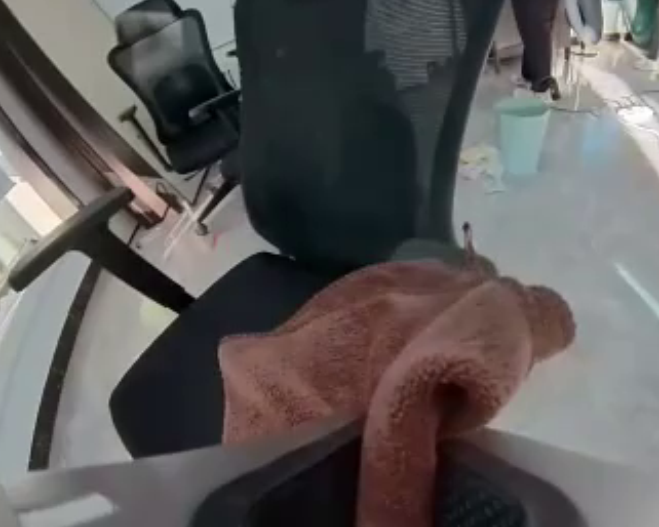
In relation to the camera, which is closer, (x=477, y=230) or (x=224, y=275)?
(x=224, y=275)

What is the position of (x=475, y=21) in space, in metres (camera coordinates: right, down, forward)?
(0.157, -0.290, 0.284)

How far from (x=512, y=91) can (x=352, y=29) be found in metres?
1.98

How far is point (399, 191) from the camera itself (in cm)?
43.7

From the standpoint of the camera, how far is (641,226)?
2.612 feet

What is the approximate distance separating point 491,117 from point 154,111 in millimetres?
1882

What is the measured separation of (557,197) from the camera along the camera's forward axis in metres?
1.04

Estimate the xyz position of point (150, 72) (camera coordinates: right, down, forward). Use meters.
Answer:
(-0.977, -0.977, 1.449)

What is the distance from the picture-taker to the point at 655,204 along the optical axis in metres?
0.82

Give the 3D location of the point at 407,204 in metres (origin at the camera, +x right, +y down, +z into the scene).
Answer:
(0.110, -0.087, 0.433)

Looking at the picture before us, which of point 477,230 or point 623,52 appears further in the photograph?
point 623,52

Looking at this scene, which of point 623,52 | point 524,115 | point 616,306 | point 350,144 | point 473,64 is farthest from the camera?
point 623,52

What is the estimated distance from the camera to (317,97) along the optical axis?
490 millimetres

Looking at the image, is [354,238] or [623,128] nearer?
[354,238]

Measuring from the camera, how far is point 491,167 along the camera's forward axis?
1295 mm

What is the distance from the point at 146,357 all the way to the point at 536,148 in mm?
1481

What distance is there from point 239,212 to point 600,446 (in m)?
1.86

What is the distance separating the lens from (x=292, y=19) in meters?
0.47

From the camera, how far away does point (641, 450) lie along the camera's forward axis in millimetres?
440

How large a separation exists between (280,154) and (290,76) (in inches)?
5.65

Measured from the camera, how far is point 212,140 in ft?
4.65

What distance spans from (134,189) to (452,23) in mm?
2093

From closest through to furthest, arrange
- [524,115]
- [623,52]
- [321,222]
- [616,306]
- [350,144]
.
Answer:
1. [350,144]
2. [321,222]
3. [616,306]
4. [524,115]
5. [623,52]
